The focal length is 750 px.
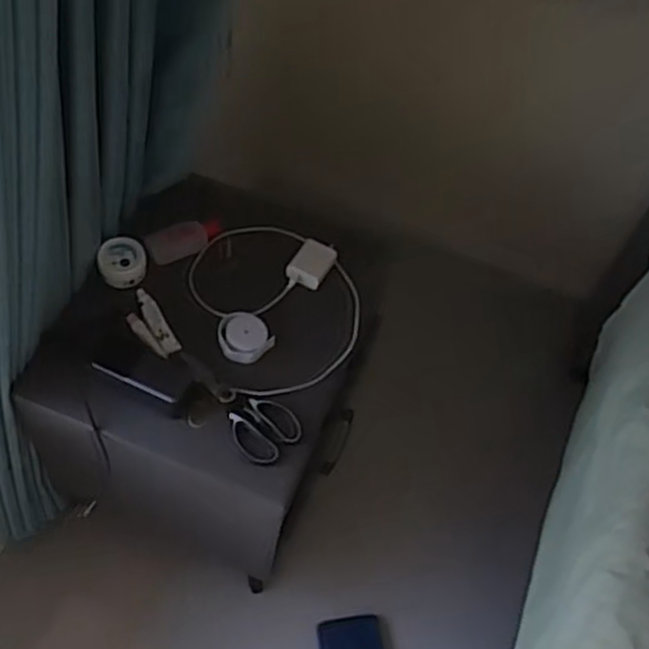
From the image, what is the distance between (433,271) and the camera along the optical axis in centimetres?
168.2

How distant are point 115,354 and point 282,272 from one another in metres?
0.268

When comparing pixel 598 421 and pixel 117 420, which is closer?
pixel 117 420

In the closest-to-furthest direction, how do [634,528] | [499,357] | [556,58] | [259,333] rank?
[634,528] < [259,333] < [556,58] < [499,357]

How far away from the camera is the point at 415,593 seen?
159.8 centimetres

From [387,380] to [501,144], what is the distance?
57.9 cm

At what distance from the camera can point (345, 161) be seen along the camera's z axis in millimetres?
1750

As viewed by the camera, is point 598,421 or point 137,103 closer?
point 137,103

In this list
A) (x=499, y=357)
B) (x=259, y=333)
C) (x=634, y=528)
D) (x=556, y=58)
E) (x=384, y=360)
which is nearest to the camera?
(x=634, y=528)

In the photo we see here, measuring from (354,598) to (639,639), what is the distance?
892mm

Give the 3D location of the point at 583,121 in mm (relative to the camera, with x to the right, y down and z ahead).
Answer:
(456, -358, 1403)

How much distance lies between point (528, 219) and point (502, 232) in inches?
2.38

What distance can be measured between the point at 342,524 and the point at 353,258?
613 millimetres

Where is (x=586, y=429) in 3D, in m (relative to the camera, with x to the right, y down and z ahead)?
(0.370, 0.152, 1.101)

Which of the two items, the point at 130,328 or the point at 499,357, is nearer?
the point at 130,328

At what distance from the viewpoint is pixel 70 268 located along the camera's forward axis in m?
0.986

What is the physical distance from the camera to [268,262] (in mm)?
1074

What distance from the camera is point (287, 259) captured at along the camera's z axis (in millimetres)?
1075

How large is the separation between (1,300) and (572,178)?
3.480 ft

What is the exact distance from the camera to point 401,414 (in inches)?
68.07

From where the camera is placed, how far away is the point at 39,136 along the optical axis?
0.727m

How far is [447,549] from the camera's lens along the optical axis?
1600mm

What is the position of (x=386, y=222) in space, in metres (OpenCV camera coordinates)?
(0.135, -0.227, 1.727)
